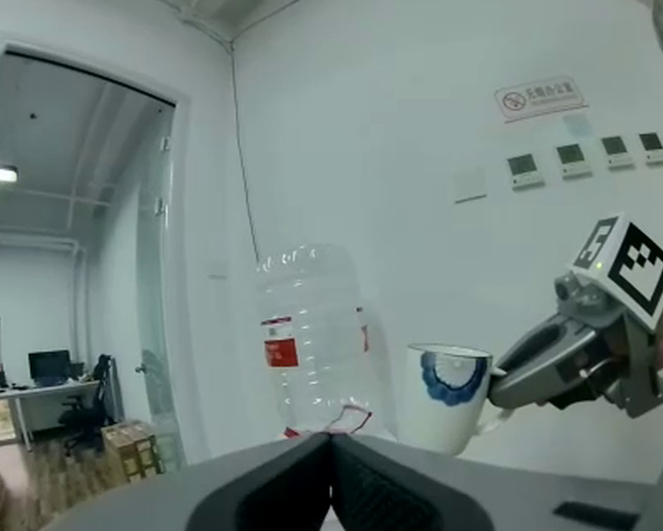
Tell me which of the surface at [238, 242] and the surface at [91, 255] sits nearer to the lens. surface at [238, 242]
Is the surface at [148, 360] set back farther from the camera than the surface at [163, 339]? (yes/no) Yes.
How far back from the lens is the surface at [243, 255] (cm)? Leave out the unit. 105.9
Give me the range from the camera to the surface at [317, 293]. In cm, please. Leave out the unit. 51.3
